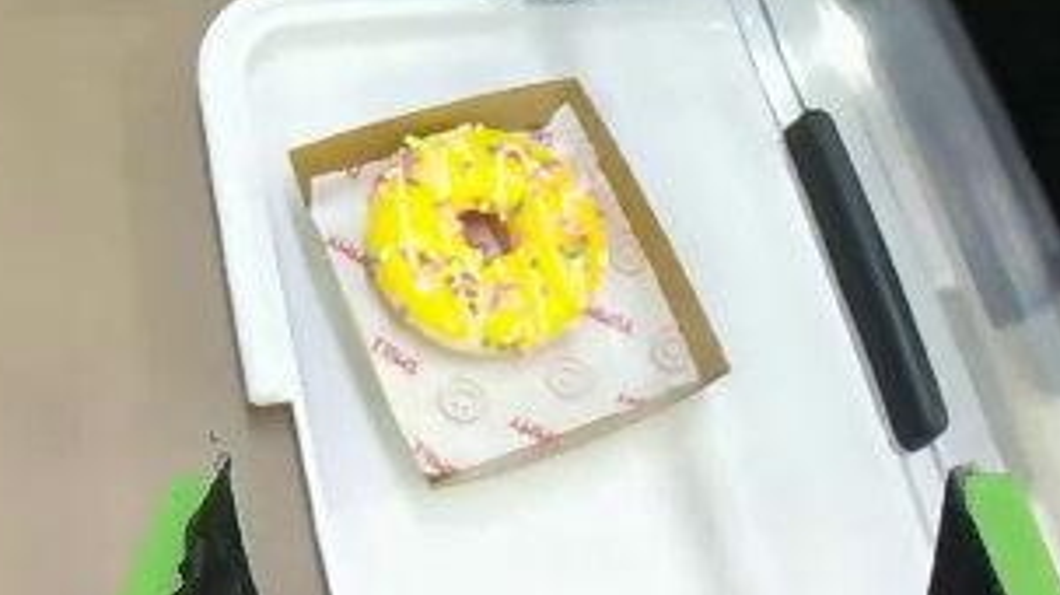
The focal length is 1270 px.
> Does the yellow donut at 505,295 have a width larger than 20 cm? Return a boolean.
False
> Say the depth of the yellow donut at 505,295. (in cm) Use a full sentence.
The yellow donut at 505,295 has a depth from the camera of 46.8 cm.
